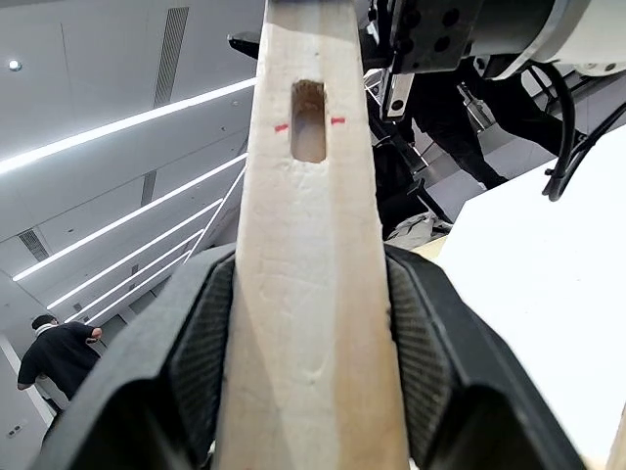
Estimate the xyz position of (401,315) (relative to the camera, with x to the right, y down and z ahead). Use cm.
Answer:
(2.0, 1.6, 6.8)

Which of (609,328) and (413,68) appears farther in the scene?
(609,328)

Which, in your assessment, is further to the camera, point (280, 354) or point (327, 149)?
point (327, 149)

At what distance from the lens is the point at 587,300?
0.41m

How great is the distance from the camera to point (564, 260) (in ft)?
1.62

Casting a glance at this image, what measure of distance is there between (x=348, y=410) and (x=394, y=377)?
0.01 meters

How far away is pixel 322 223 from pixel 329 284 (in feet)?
0.06

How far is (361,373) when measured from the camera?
0.216ft

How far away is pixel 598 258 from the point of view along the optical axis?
45.0 centimetres

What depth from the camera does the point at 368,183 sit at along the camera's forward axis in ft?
0.28

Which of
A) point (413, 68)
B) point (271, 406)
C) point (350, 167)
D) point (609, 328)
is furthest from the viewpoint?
point (609, 328)

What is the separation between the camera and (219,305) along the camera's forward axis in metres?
0.07

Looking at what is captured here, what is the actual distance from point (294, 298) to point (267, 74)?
75 millimetres

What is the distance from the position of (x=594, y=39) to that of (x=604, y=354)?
1.101ft

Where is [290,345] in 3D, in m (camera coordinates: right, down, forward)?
(-0.005, 0.023, 0.068)

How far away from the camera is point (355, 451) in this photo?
0.202ft

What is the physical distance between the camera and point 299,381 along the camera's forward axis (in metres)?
0.07

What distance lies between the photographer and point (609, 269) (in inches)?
16.41

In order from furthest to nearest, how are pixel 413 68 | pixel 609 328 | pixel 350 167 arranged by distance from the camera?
1. pixel 609 328
2. pixel 413 68
3. pixel 350 167

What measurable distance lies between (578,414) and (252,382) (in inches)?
15.68

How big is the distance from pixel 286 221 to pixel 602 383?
1.367 feet

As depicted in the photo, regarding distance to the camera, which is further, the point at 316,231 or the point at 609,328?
the point at 609,328

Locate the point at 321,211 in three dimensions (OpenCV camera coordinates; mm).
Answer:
(2, -9, 81)
